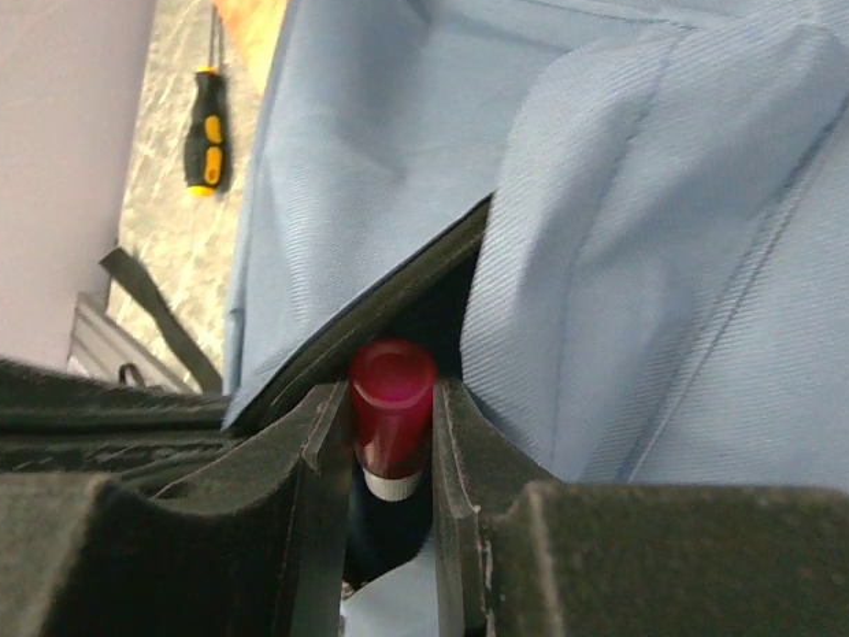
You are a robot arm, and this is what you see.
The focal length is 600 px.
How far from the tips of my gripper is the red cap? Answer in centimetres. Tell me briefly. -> Something like 2.1 cm.
